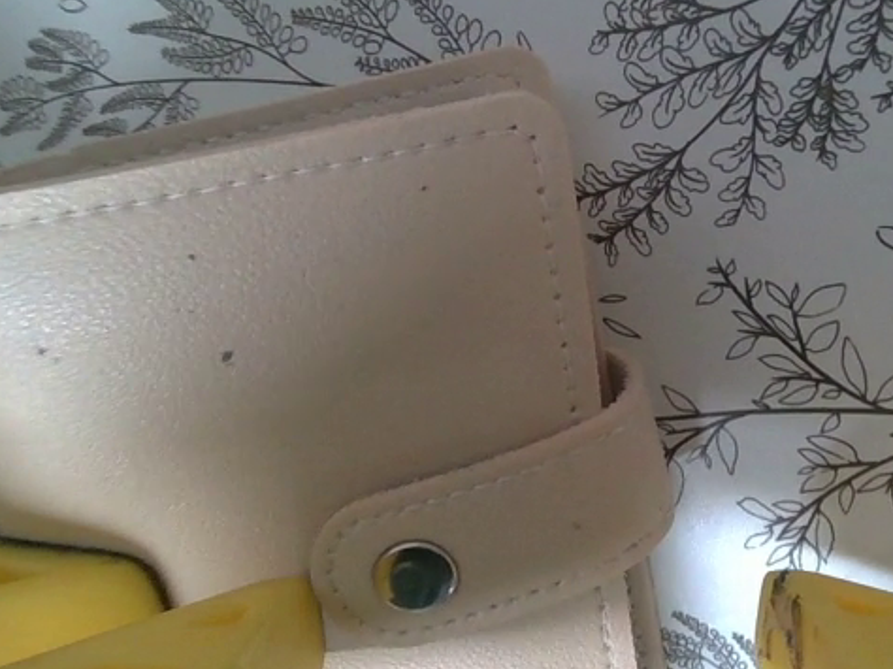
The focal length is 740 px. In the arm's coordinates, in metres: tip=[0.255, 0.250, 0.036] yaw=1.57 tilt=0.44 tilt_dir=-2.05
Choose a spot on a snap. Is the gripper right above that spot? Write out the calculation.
Snap: pixel (413, 575)
Where the gripper would land: (540, 609)
Gap right in the picture: about -0.013 m
Gap up in the picture: about 0.007 m
Picture right, in the arm's axes = (cos(yaw), sin(yaw)) = (cos(1.57), sin(1.57)) = (0.001, 1.000)
Picture up, in the arm's axes = (-sin(yaw), cos(yaw)) = (-1.000, 0.001)
Move = gap right * picture right + gap up * picture up = -0.013 * (0.001, 1.000) + 0.007 * (-1.000, 0.001) = (-0.007, -0.013) m
New position = tip + move = (0.255, 0.250) + (-0.007, -0.013) = (0.248, 0.237) m
Distance to move = sqrt((-0.007)^2 + (-0.013)^2) = 0.015 m
Lined up (within 0.02 m)? 0.015 < 0.02, so yes
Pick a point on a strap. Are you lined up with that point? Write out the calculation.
Strap: pixel (488, 509)
Where the gripper would land: (540, 609)
Gap right in the picture: about -0.005 m
Gap up in the picture: about 0.015 m
Picture right, in the arm's axes = (cos(yaw), sin(yaw)) = (cos(1.57), sin(1.57)) = (0.001, 1.000)
Picture up, in the arm's axes = (-sin(yaw), cos(yaw)) = (-1.000, 0.001)
Move = gap right * picture right + gap up * picture up = -0.005 * (0.001, 1.000) + 0.015 * (-1.000, 0.001) = (-0.015, -0.005) m
New position = tip + move = (0.255, 0.250) + (-0.015, -0.005) = (0.240, 0.245) m
Distance to move = sqrt((-0.015)^2 + (-0.005)^2) = 0.016 m
Lined up (within 0.02 m)? 0.016 < 0.02, so yes
